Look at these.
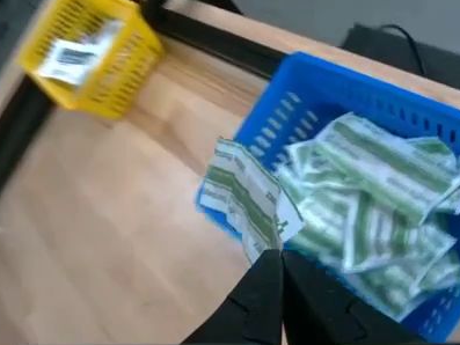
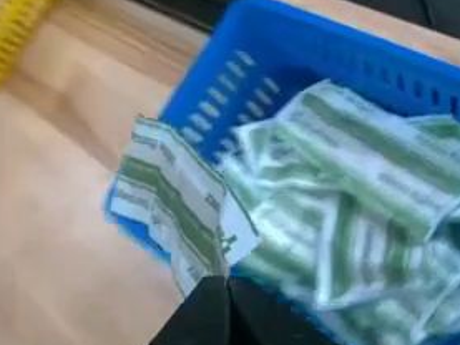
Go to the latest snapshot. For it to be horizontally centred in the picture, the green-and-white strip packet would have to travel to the left.
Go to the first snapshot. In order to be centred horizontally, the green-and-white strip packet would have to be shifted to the left.
